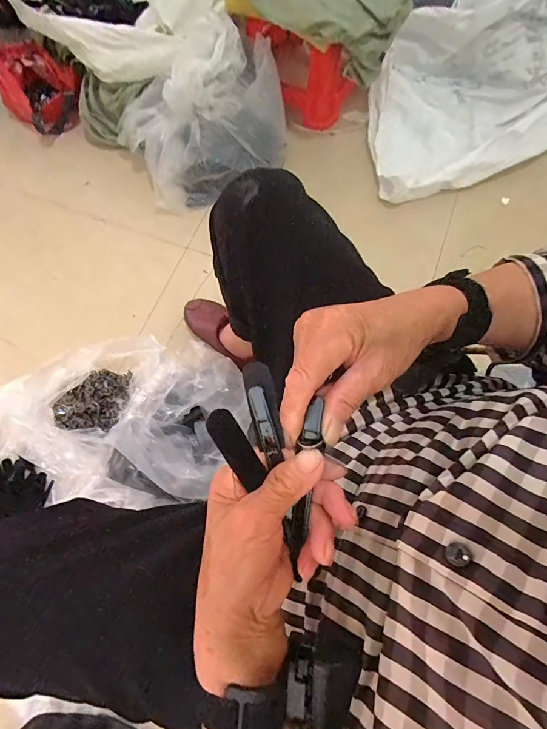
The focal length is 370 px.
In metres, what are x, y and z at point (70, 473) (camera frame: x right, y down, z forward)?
(-0.389, 0.210, 0.690)

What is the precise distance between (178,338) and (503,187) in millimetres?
1002

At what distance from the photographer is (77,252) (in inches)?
38.11

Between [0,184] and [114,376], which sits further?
[0,184]

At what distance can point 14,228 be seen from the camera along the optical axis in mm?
990

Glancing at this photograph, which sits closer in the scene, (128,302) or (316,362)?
(316,362)

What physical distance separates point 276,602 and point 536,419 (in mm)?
185

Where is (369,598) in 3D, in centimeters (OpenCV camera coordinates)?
(6.0, 14.8, 23.0)

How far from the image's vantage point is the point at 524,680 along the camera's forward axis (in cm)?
13.9

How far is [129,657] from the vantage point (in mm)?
306

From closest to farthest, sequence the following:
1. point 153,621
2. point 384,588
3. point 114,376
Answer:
point 384,588 < point 153,621 < point 114,376

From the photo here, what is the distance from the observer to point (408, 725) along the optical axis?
165mm

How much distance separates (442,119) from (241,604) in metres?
1.315

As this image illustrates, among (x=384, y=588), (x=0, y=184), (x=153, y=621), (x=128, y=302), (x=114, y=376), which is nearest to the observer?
(x=384, y=588)

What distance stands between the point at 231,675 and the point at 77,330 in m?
0.856

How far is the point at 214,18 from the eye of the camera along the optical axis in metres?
0.884

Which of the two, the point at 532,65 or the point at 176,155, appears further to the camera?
the point at 532,65

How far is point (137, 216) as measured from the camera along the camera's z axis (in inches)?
39.11

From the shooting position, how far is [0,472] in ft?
2.371

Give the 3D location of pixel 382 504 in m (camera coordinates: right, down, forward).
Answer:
(0.075, 0.097, 0.253)

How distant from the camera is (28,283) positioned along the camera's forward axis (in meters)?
0.920

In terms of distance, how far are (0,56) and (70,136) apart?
0.295 metres

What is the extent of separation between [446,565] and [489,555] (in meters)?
0.020
